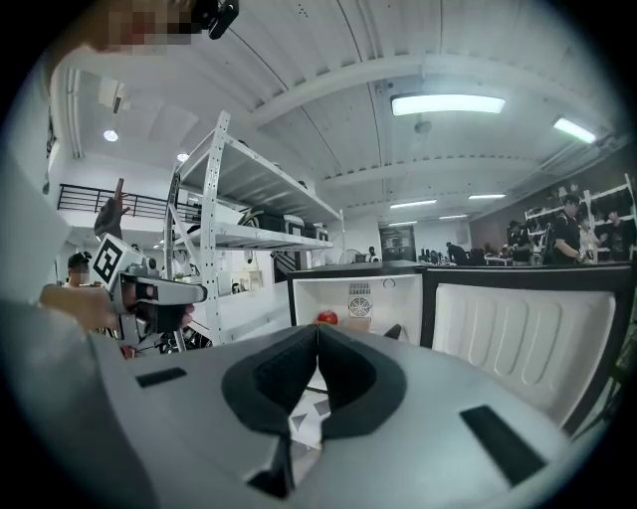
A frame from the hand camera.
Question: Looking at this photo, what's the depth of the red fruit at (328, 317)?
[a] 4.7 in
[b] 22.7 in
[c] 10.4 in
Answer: [b] 22.7 in

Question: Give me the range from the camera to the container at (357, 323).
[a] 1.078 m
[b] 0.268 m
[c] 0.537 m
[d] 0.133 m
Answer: [c] 0.537 m

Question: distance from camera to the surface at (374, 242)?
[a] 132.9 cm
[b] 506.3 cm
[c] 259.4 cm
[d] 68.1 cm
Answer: [b] 506.3 cm

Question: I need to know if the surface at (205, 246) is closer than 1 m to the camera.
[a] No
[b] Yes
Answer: [b] Yes

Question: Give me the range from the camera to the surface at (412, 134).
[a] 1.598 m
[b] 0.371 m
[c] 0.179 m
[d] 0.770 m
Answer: [a] 1.598 m

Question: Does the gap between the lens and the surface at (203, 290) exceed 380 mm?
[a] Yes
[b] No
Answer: [b] No

